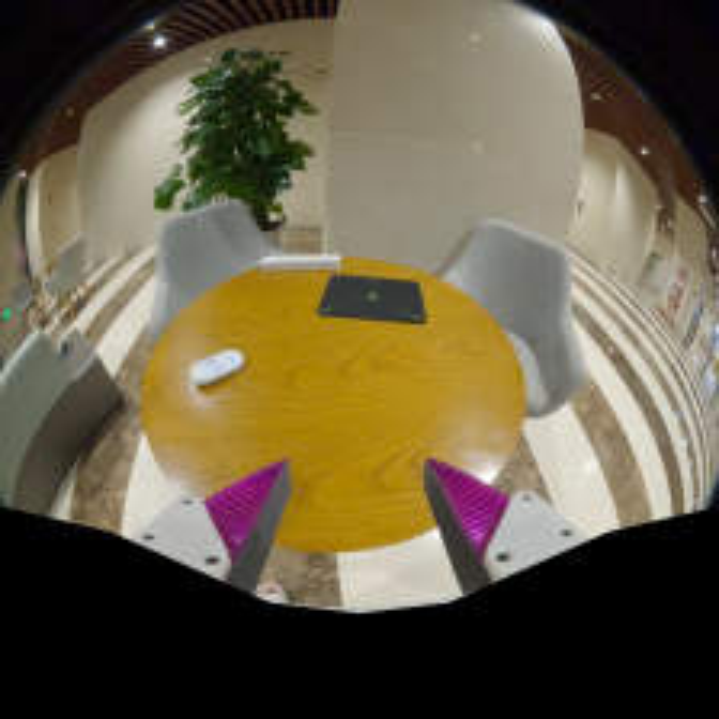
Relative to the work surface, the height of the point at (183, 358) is 0 inches.
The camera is 14 inches above the work surface.
